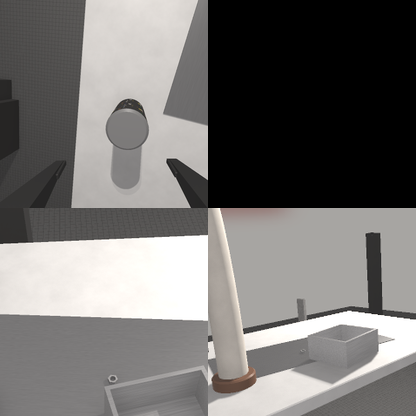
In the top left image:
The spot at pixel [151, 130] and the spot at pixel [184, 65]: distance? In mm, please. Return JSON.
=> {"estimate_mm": 160}
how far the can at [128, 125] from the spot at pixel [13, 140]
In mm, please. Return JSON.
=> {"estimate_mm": 1597}
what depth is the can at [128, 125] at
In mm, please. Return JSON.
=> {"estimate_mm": 209}
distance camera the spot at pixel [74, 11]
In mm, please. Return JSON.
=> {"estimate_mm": 1209}
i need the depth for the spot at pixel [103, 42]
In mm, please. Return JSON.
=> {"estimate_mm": 315}
